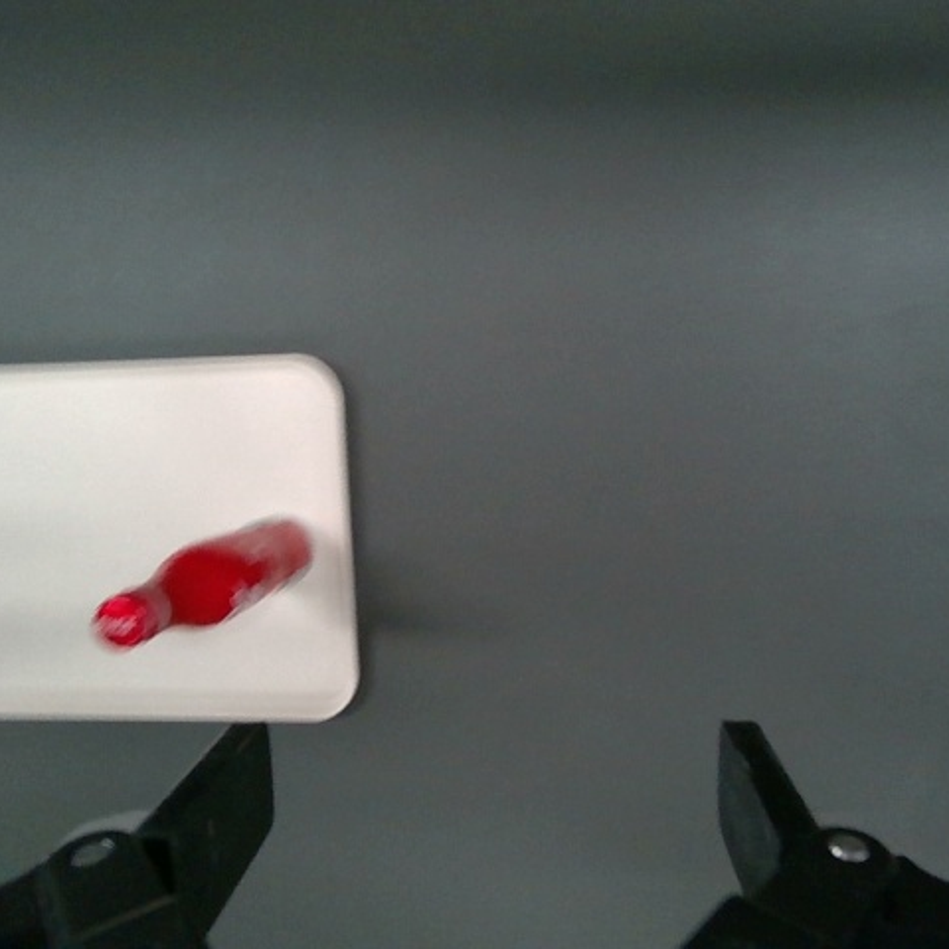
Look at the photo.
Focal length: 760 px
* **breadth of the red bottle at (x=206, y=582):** 5 cm.
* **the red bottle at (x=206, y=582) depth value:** 43 cm.
